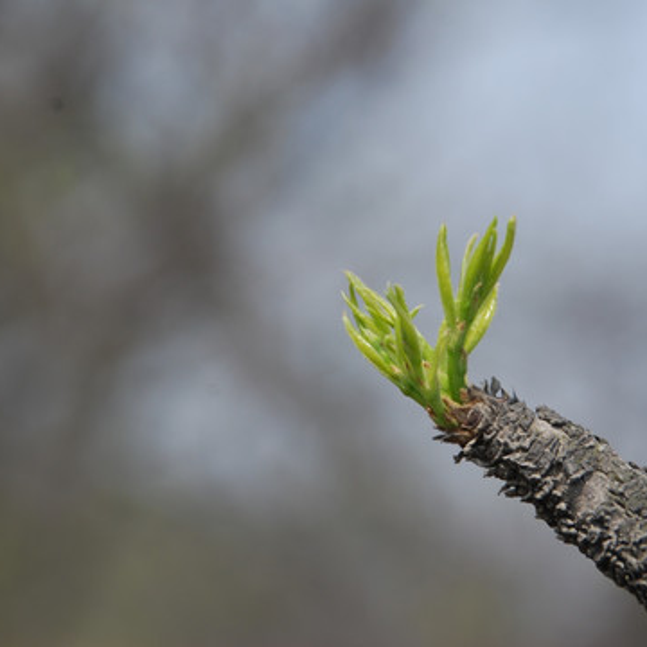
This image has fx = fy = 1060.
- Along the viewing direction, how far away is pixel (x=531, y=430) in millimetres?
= 145
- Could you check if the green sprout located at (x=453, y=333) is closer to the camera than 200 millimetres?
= yep
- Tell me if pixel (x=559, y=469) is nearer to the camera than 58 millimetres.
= nope
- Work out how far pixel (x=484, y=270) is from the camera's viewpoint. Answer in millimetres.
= 145
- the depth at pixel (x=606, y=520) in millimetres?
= 139
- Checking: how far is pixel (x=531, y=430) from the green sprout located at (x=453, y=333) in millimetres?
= 17
